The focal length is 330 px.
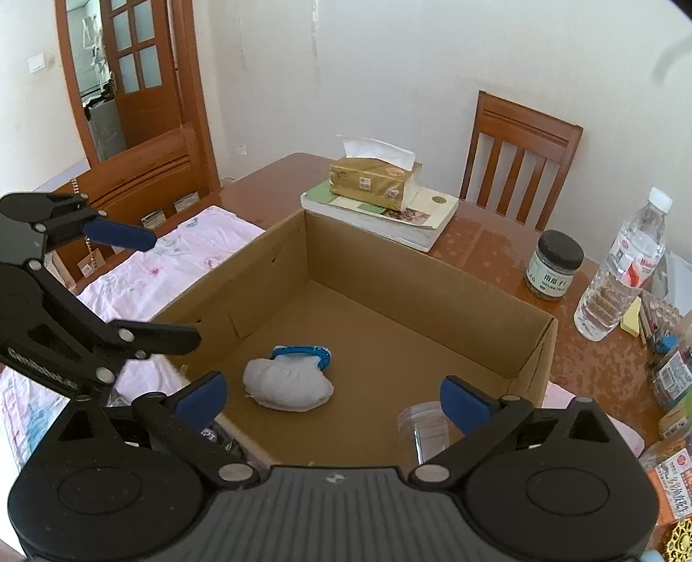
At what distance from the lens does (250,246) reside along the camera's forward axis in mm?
313

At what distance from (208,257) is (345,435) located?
32.0 centimetres

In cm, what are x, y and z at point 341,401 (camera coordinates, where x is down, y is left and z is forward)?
(11.6, 0.3, 30.7)

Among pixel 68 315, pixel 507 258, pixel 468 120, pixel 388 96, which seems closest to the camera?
pixel 68 315

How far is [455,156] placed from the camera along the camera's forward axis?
3.902 ft

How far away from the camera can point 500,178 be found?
1.090 metres

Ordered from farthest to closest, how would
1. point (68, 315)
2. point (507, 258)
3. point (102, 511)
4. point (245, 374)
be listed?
1. point (507, 258)
2. point (245, 374)
3. point (68, 315)
4. point (102, 511)

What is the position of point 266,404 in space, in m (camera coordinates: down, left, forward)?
(0.114, 0.074, 0.288)

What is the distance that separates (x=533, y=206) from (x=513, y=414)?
1193 millimetres

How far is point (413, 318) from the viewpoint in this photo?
0.357m

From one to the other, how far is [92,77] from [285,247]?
4092 mm

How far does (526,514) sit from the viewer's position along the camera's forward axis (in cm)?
3.9

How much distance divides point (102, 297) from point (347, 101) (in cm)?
128.1

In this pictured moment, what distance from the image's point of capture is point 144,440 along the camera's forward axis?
0.072 meters

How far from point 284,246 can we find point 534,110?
104.1cm

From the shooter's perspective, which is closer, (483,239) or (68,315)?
(68,315)

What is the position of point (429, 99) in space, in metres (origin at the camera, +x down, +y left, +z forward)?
(-0.697, -0.324, 1.113)

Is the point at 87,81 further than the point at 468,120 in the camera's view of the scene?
Yes

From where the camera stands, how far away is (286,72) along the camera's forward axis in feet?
4.553

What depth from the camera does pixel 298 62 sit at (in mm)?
1316

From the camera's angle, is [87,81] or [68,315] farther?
[87,81]

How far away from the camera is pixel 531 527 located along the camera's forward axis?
3.6 centimetres

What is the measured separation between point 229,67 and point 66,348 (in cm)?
199.5
